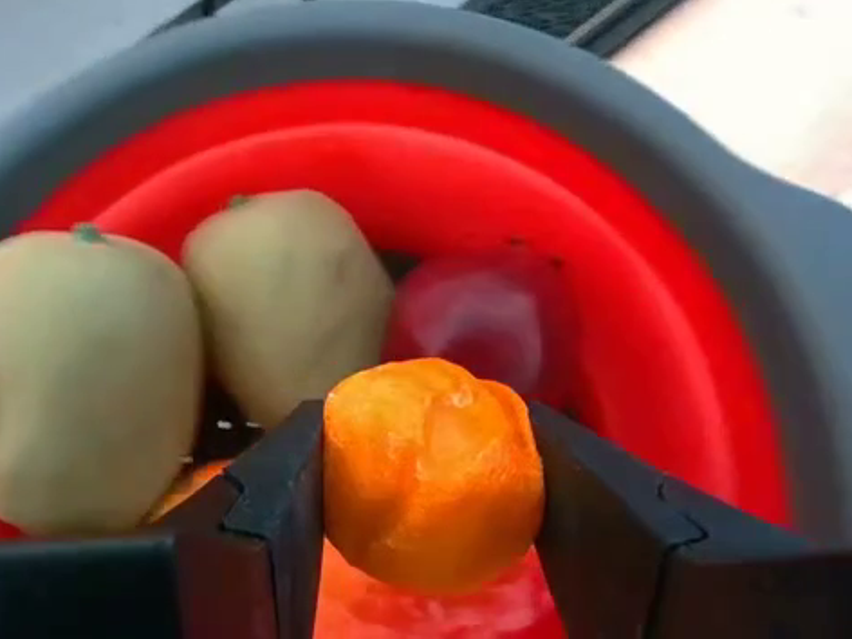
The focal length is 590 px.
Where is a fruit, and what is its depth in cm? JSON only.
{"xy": [432, 466], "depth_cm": 8.5}
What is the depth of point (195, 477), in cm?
13.7
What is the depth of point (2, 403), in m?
0.11
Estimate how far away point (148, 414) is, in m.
0.12
